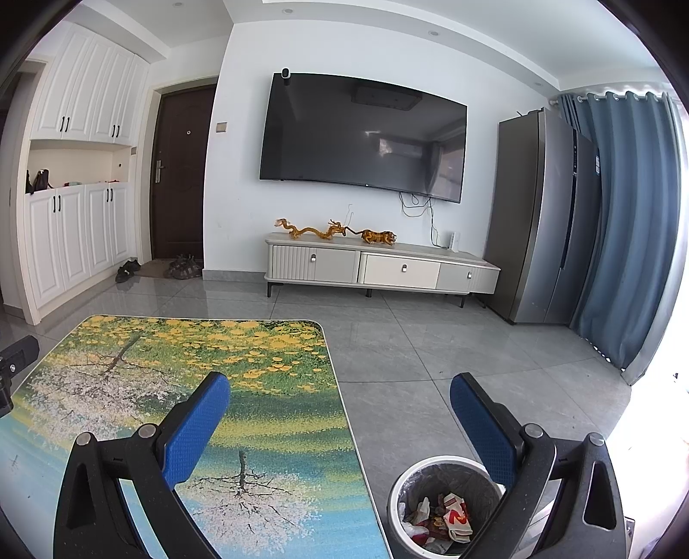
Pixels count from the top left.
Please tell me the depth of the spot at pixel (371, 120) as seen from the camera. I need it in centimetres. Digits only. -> 157.9
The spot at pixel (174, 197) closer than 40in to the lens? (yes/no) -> No.
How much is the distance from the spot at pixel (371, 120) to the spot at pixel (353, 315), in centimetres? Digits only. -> 140.1
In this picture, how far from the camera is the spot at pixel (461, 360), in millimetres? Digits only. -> 1272
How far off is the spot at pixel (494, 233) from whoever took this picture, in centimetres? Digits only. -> 195.3
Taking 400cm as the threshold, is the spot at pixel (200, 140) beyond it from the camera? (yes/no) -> No.
